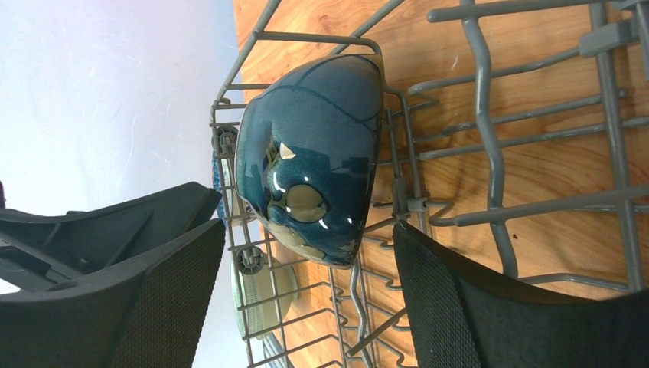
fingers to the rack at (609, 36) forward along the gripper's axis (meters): 0.025
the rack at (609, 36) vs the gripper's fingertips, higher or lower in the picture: higher
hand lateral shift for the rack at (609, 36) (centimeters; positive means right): 10.1
